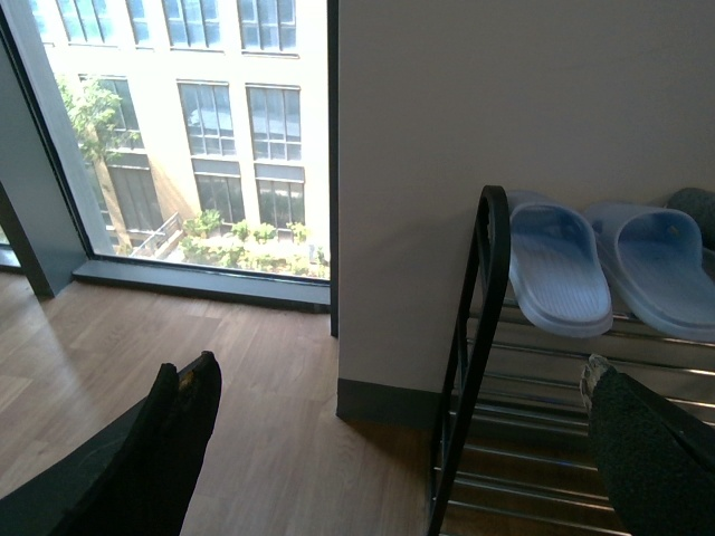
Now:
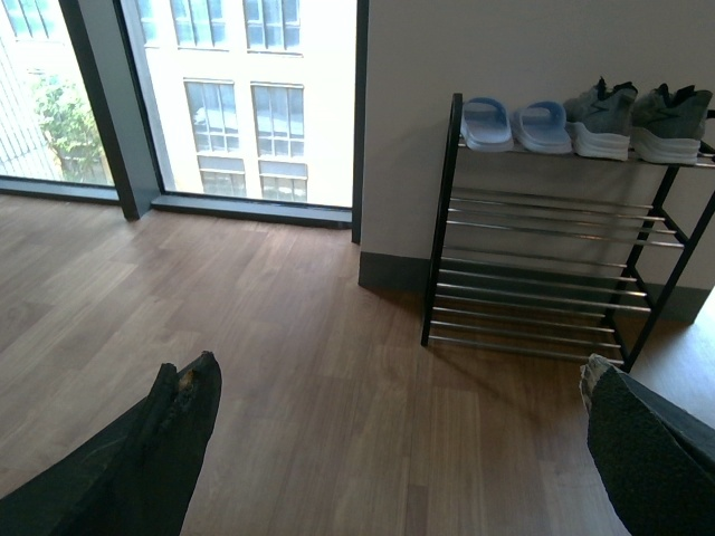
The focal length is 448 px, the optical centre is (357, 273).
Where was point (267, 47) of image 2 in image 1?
[262, 48]
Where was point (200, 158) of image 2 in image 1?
[195, 161]
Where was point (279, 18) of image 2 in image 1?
[275, 18]
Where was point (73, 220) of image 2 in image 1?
hidden
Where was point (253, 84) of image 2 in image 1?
[248, 85]
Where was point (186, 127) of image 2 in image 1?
[179, 131]
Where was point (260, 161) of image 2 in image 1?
[256, 164]
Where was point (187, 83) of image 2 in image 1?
[180, 84]
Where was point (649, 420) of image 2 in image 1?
on the gripper
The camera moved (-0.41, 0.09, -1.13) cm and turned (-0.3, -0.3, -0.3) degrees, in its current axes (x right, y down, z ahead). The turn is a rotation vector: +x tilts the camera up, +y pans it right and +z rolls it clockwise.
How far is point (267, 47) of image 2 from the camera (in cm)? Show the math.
Match in image 1: (262, 48)
Lens distortion: small
Corrected for the turn = (262, 48) rotated by (0.3, 0.3, 0.3) degrees = (265, 45)
Parallax in x = 265 − 267 = -2 px, too small to triangulate
Depth ≈ 139.2 cm
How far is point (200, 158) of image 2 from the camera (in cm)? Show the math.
Match in image 1: (195, 161)
Lens distortion: small
Corrected for the turn = (195, 161) rotated by (0.3, 0.3, 0.3) degrees = (198, 158)
Parallax in x = 198 − 200 = -2 px, too small to triangulate
Depth ≈ 164.2 cm
